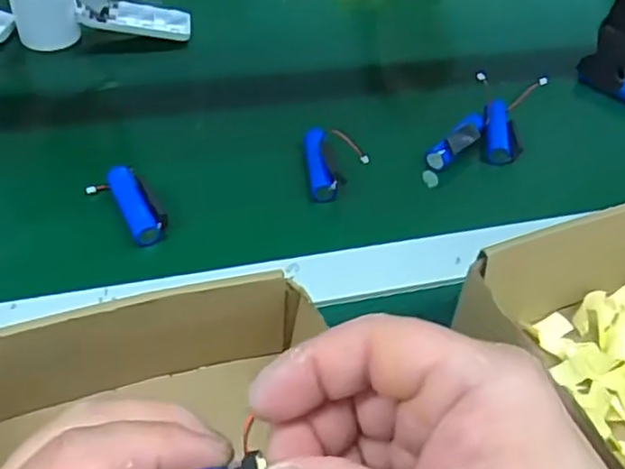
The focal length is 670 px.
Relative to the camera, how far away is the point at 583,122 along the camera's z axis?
65.5 cm

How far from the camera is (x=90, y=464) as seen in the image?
0.16m

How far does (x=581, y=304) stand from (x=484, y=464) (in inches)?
11.33

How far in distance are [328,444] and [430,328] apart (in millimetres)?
49

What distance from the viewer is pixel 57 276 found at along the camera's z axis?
3.061 ft

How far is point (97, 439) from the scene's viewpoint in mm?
169

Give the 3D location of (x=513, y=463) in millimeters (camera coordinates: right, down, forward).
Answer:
(48, 54, 158)

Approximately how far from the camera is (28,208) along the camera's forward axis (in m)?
0.89

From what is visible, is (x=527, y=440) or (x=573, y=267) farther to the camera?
(x=573, y=267)

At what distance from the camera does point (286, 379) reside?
0.626 feet

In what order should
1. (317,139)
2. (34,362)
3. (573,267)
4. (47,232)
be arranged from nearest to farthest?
(34,362), (573,267), (317,139), (47,232)

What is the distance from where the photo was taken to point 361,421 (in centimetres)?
20.3

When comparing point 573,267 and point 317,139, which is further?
point 317,139

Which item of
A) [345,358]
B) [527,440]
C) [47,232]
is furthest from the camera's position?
[47,232]

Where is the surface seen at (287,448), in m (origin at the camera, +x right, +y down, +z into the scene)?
(-0.008, 0.064, 0.198)

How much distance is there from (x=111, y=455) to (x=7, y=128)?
2.574 feet

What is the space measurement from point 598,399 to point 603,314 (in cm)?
6.6

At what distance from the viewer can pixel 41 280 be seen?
924 mm

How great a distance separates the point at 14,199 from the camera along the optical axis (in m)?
0.88

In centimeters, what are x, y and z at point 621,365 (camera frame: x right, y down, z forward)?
(18.1, 7.7, 39.0)

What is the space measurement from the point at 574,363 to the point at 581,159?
34.4 centimetres

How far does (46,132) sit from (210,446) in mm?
785
